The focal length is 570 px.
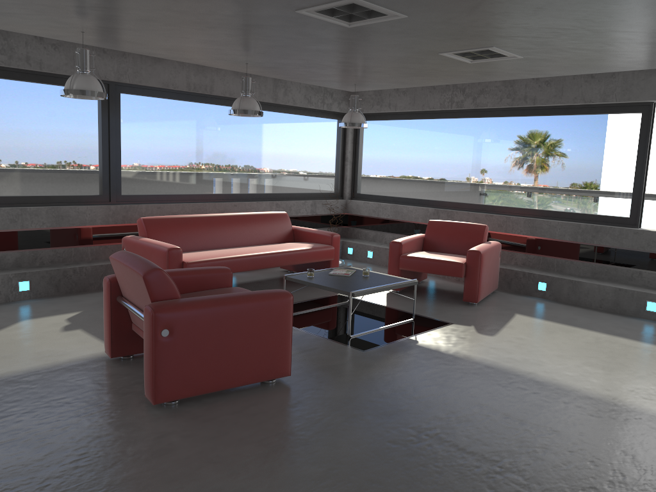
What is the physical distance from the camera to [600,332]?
5.80m

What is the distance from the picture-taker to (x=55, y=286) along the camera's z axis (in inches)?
249

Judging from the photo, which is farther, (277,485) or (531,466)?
(531,466)

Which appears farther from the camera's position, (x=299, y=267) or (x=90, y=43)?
(x=299, y=267)

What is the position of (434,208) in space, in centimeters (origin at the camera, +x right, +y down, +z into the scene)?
(165, -58, 880)

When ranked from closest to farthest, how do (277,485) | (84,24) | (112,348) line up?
(277,485) < (112,348) < (84,24)

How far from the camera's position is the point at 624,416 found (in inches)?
150

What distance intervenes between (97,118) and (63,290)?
211cm

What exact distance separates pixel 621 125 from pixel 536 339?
326cm

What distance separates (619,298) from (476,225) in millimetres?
1887

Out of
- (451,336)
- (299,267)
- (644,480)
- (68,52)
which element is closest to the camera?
(644,480)

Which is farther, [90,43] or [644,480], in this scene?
[90,43]

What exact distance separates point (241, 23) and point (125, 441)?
123 inches

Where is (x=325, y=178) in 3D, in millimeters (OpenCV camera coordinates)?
(-50, -1165, 9790)

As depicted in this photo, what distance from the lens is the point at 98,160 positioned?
274 inches

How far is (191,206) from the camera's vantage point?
781 cm

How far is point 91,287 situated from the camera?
663 centimetres

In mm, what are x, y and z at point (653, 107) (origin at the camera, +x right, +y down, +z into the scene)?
(3863, -1645, 6737)

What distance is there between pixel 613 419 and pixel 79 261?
5.82 meters

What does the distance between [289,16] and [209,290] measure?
7.31 feet

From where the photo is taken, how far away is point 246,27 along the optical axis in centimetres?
455

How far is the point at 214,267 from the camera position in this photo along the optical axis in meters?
4.84

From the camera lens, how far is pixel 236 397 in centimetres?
384
